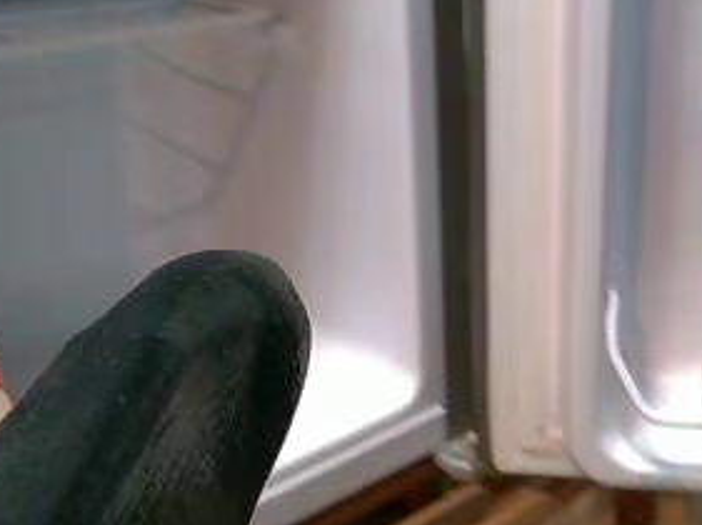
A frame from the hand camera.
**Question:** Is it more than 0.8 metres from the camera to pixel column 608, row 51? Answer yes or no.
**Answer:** No

